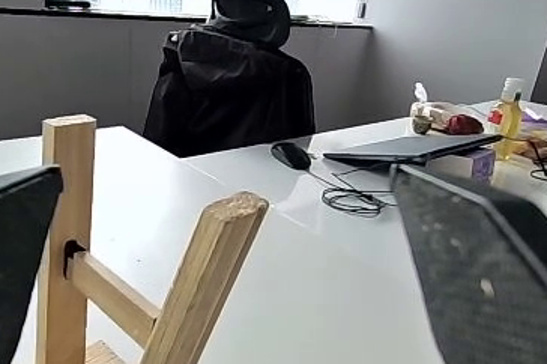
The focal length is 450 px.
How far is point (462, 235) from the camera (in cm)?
7.5
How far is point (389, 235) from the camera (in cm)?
69.9
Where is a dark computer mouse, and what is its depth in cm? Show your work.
Location: (286, 152)
Endpoints: (273, 146), (310, 164)
Apparent size = √((310 − 273)² + (164 − 146)²) = 41 px
Actual size ≈ 9.0 cm
Distance from the camera = focal length × actual size ÷ apparent size = 450 × 9.0 ÷ 41 = 98.8 cm
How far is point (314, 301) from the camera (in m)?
0.533
